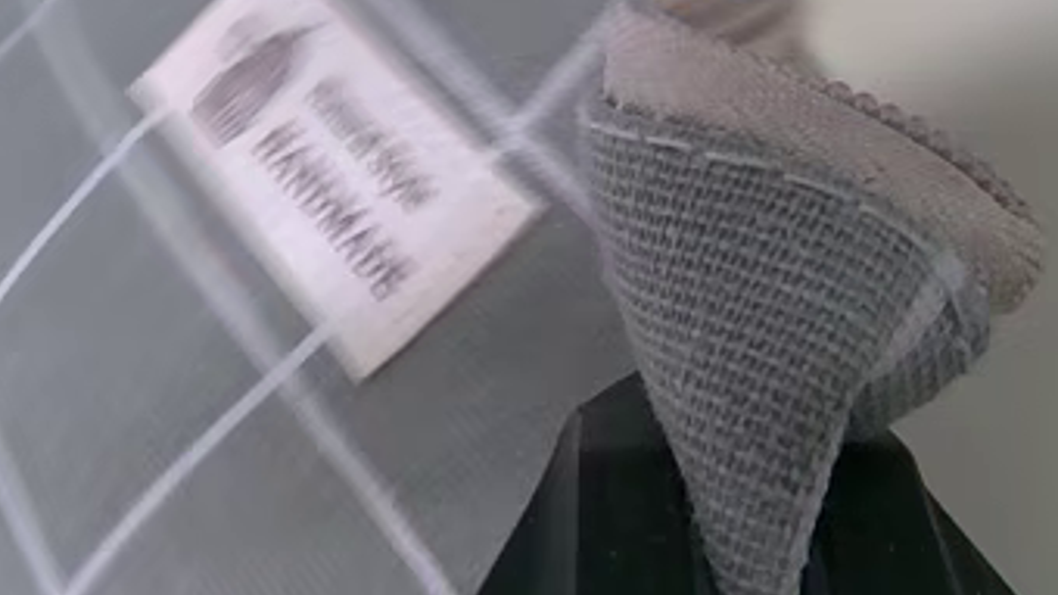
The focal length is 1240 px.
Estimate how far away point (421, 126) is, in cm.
13.8
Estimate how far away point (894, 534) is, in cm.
6.8
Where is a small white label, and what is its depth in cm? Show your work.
Pixel: (365, 200)
Endpoints: (247, 234), (410, 76)
Apparent size = sqrt((410 - 247)**2 + (234 - 76)**2) = 227 px
Real size ~ 2.7 cm
Depth = focal length * real size / apparent size = 1240 * 2.7 / 227 = 14.7 cm
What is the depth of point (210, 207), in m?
0.15
